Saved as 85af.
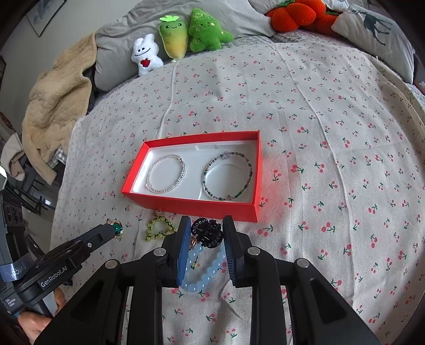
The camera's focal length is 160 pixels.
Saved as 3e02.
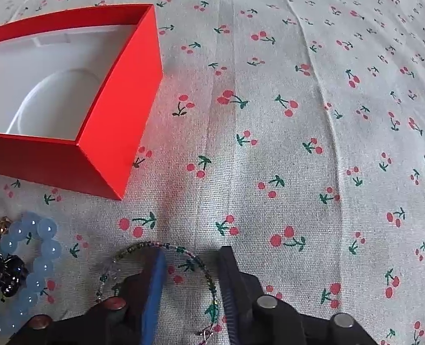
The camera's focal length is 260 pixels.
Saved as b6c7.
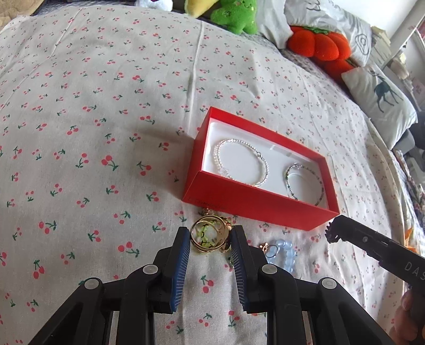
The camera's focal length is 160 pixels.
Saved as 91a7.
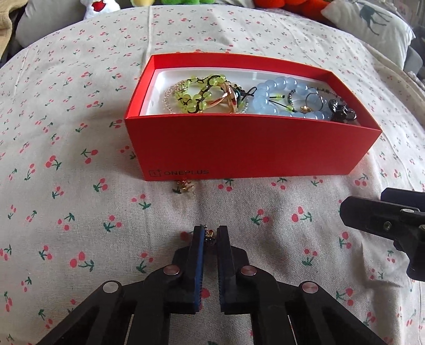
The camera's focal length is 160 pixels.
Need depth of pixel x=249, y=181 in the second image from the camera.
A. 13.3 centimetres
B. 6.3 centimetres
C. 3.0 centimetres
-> A
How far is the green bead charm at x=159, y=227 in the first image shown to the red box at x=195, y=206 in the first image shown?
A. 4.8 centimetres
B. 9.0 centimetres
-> B
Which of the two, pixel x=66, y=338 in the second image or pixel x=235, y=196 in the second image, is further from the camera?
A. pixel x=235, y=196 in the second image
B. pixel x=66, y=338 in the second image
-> A
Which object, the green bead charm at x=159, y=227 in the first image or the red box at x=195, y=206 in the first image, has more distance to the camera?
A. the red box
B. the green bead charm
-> B
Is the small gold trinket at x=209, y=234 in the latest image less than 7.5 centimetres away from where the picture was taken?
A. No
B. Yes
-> A
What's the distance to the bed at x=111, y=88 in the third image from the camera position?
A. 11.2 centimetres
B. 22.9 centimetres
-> B
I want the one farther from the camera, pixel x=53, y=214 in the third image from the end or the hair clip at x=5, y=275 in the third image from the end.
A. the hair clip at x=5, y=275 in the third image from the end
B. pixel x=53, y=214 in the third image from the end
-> B
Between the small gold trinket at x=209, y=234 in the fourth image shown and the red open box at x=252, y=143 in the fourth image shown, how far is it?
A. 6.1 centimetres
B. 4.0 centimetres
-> A
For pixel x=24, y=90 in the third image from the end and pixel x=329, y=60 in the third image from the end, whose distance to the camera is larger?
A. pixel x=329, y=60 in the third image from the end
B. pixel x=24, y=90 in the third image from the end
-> A
